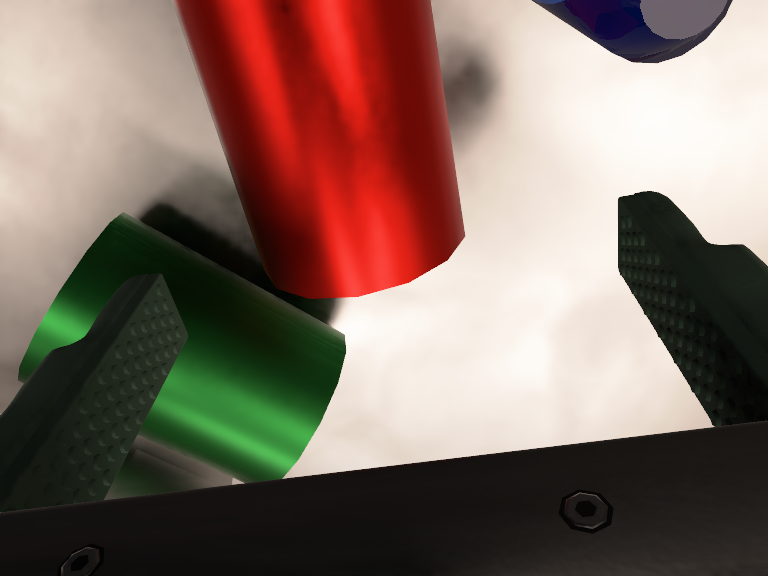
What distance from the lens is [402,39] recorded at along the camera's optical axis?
14.7 centimetres

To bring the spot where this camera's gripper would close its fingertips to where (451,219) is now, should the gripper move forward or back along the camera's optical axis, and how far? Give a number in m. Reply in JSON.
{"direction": "forward", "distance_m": 0.026}

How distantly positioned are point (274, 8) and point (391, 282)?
0.074 meters

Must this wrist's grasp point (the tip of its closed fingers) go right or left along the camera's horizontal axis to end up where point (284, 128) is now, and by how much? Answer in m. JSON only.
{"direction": "left", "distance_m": 0.025}

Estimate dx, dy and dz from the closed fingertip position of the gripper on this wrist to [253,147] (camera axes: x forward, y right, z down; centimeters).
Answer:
(0.3, -3.4, -3.1)

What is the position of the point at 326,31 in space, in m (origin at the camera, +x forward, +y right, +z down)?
(0.137, -0.013, -0.057)

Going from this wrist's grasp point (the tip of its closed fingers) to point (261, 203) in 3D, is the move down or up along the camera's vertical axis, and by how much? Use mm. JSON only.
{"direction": "up", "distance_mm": 18}

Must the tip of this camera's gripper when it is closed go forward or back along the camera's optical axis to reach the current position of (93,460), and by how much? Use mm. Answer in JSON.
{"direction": "back", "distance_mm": 37}

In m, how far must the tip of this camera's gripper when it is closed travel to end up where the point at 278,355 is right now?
0.069

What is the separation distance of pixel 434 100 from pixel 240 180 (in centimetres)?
5.6

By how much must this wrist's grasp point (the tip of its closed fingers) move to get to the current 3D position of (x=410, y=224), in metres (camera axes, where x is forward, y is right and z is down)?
(0.013, 0.006, -0.013)

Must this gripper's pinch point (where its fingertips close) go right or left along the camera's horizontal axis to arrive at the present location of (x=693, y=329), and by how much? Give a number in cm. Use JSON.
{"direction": "right", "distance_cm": 5.3}

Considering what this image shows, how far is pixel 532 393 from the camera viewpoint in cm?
27.3

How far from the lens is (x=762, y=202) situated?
0.224 m

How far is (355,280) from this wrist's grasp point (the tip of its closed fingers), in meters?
0.018

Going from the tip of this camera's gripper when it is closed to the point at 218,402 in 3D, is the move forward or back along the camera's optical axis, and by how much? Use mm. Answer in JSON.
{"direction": "forward", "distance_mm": 45}

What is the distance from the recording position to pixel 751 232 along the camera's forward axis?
0.230 metres

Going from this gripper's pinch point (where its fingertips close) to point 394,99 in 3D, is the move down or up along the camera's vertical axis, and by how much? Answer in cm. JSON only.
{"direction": "up", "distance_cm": 4.2}

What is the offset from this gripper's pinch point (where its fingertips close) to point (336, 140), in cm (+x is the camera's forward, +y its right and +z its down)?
(-0.3, -1.2, -3.1)

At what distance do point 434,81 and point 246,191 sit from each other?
58mm
